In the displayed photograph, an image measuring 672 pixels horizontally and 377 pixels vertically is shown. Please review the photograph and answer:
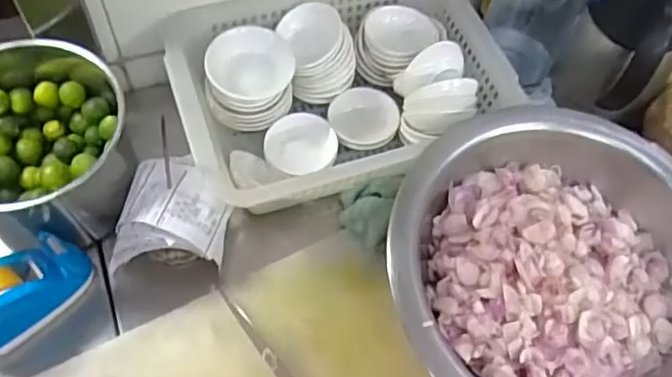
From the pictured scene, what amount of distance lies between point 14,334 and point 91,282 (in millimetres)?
77

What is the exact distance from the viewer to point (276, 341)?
1.724ft

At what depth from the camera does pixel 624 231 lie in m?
0.552

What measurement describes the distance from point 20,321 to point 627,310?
0.516 metres

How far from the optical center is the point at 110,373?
1.663 feet

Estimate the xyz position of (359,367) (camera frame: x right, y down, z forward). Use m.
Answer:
(0.020, 0.156, 0.519)

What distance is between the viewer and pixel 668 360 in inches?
20.63

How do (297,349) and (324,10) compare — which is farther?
(324,10)

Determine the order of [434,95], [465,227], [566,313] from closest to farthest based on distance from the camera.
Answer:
1. [566,313]
2. [465,227]
3. [434,95]

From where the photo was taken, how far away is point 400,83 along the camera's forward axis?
627 millimetres

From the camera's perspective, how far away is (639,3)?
59.1 cm

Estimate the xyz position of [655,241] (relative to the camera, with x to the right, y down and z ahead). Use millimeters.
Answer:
(302, 50, 576)

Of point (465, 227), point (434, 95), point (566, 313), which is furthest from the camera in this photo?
point (434, 95)

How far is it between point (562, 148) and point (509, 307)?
20.1cm

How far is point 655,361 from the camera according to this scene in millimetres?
521

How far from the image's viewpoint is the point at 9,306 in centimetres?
49.5

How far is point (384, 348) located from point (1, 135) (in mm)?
404

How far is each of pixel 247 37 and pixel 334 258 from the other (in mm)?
236

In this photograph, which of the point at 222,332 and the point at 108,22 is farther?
the point at 108,22

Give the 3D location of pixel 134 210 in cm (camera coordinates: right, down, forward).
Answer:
(-17.4, 1.9, 51.7)

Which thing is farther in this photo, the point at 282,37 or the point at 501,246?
the point at 282,37

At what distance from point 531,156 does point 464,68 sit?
0.113 meters

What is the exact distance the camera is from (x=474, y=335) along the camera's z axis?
1.600 feet
